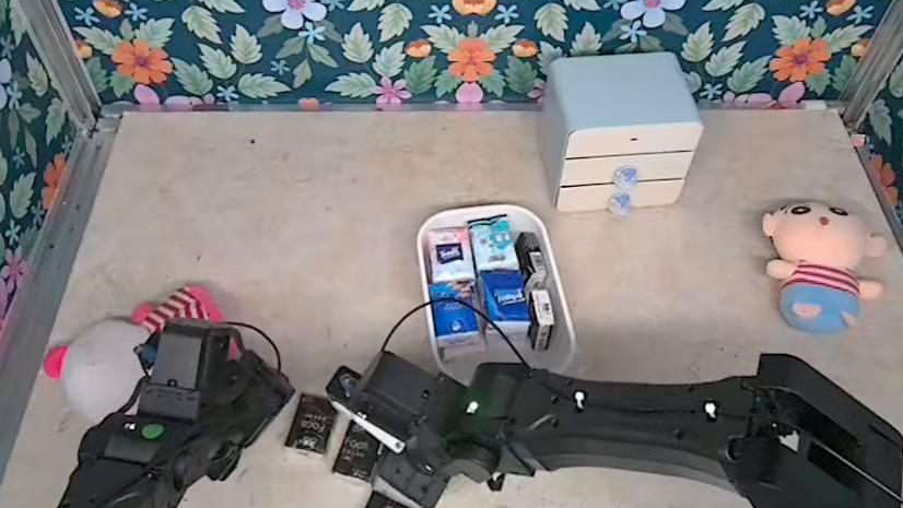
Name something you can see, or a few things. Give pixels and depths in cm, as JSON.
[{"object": "pale blue mini drawer chest", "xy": [620, 136], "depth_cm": 99.4}]
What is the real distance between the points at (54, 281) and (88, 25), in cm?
36.6
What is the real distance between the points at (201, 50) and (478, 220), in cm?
49.5
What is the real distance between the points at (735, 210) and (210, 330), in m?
0.755
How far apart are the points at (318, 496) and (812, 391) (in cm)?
55.4
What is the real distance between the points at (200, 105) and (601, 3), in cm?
63.0
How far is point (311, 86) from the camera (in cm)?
123.4
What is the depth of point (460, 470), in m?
0.628
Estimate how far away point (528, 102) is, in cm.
126.2
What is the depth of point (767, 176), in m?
1.158
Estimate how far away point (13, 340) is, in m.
1.036
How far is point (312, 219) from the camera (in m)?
1.109
